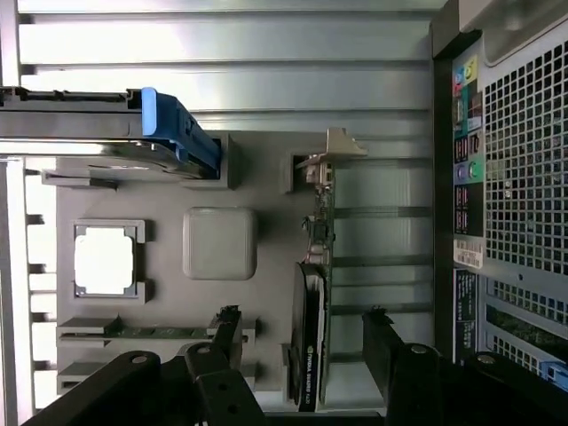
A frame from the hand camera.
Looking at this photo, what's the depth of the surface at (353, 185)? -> The surface at (353, 185) appears at a camera distance of 11.1 in.
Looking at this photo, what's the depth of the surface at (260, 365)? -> The surface at (260, 365) appears at a camera distance of 11.0 in.
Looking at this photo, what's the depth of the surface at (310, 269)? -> The surface at (310, 269) appears at a camera distance of 8.4 in.
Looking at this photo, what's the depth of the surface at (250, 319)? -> The surface at (250, 319) appears at a camera distance of 11.0 in.
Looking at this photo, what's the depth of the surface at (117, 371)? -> The surface at (117, 371) appears at a camera distance of 3.5 in.
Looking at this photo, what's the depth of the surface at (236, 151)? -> The surface at (236, 151) appears at a camera distance of 10.4 in.
